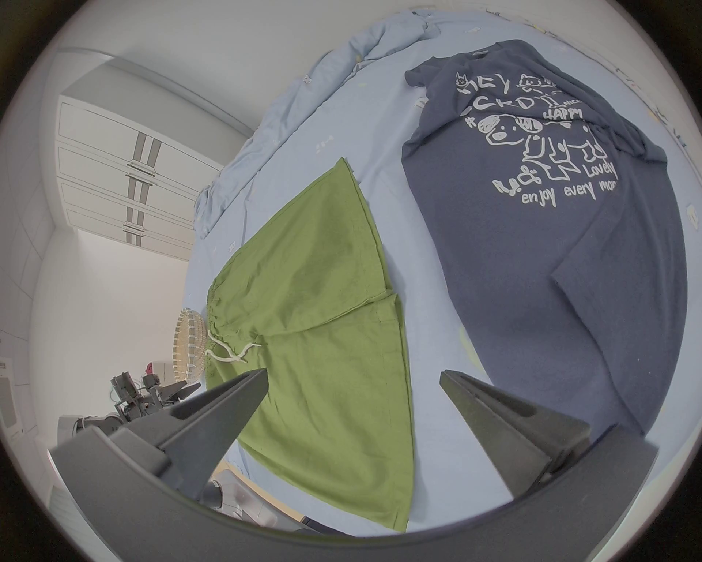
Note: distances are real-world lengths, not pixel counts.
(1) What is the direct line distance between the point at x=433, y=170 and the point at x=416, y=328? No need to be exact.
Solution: Roughly 18 cm.
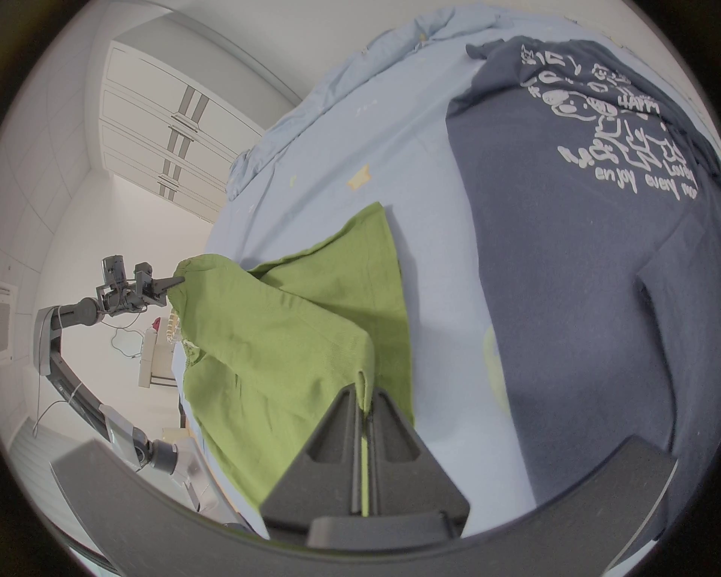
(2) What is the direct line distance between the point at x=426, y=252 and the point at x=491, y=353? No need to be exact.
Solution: Roughly 8 cm.
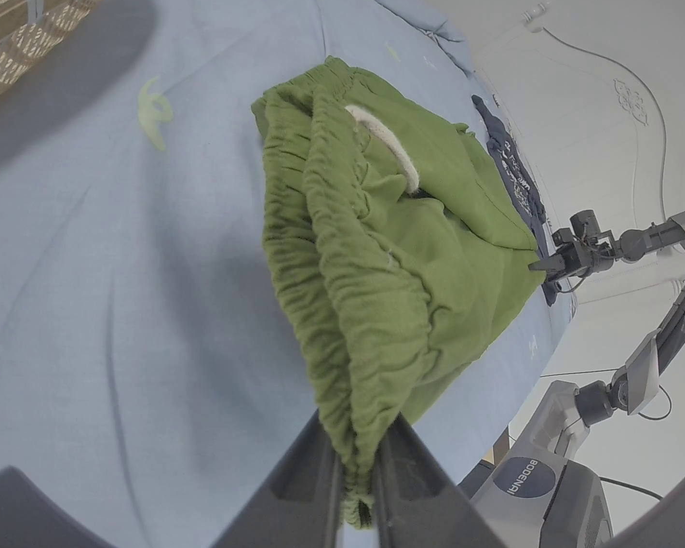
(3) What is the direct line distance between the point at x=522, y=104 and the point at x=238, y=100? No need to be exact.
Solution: Roughly 129 cm.
